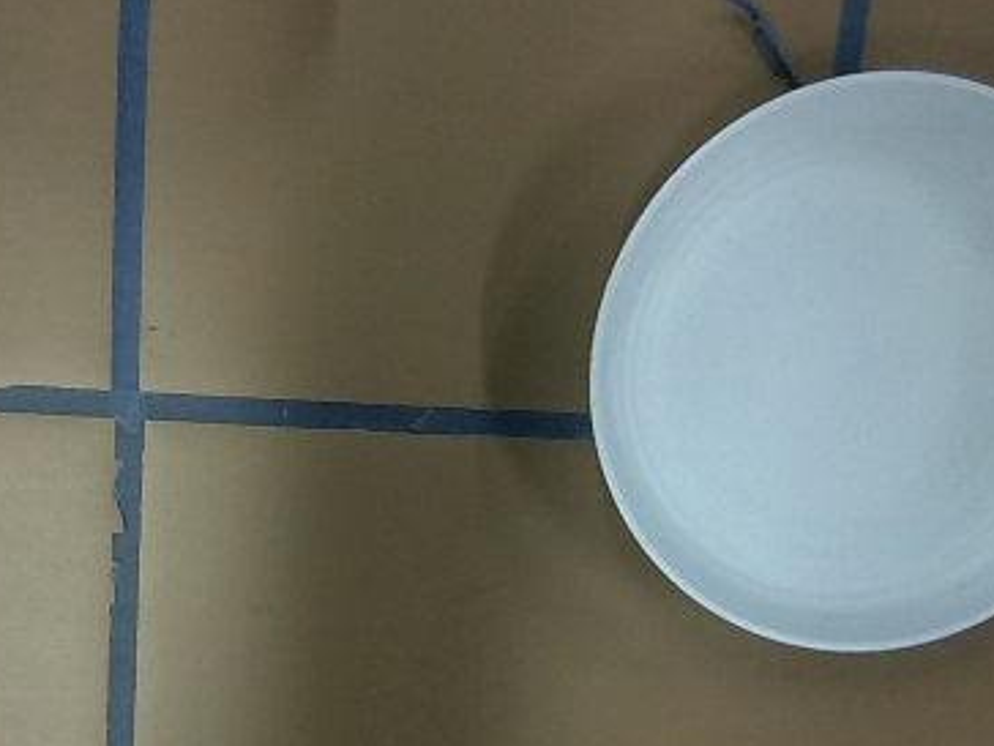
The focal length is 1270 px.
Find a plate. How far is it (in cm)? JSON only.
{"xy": [880, 337], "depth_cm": 46.0}
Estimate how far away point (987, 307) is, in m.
0.460
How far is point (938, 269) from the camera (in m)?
0.457
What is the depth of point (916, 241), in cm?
45.4
